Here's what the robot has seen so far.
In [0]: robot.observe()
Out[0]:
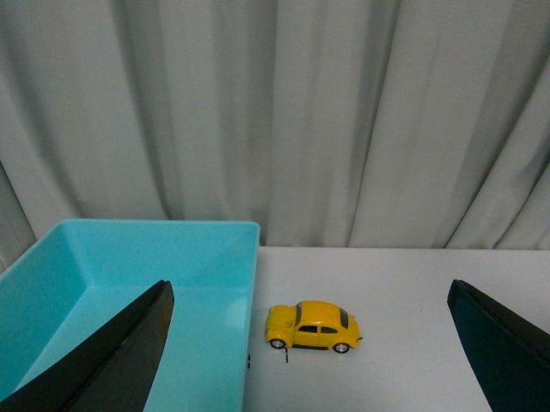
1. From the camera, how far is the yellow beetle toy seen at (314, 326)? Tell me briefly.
About 14.3 inches.
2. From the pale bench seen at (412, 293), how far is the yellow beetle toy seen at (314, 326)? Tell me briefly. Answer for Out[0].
roughly 6.8 inches
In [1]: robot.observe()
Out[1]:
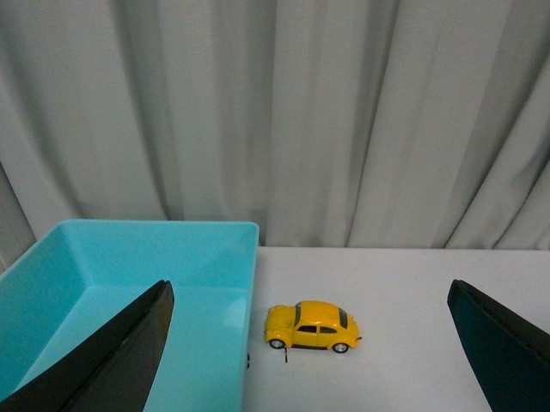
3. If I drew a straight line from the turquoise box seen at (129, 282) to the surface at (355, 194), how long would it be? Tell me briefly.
Around 13.1 inches, point to point.
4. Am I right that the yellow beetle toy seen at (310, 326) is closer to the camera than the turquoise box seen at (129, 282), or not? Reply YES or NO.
YES.
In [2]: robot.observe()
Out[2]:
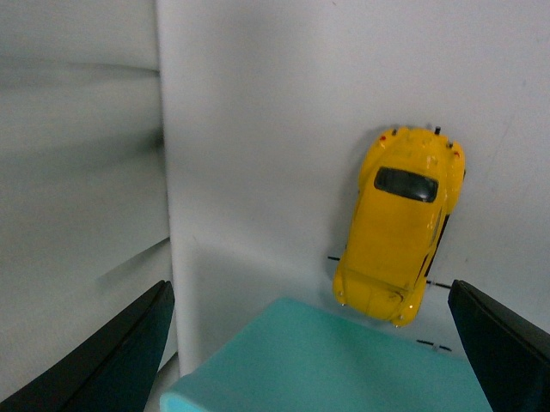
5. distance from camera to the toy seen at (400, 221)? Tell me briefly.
Approximately 6.0 inches.
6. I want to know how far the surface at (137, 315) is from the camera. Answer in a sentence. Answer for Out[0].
Its depth is about 3.2 inches.
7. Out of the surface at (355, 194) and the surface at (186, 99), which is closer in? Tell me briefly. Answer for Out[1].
Going with the surface at (186, 99).
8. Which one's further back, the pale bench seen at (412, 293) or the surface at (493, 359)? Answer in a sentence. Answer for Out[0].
The pale bench seen at (412, 293) is further.
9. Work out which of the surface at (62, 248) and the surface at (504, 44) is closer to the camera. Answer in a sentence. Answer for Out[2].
The surface at (504, 44) is closer.
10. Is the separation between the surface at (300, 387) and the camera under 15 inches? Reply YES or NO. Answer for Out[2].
YES.
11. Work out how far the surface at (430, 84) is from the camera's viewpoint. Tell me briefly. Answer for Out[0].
Somewhere near 15.1 inches.
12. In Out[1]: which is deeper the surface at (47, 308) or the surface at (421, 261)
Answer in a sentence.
The surface at (421, 261) is deeper.
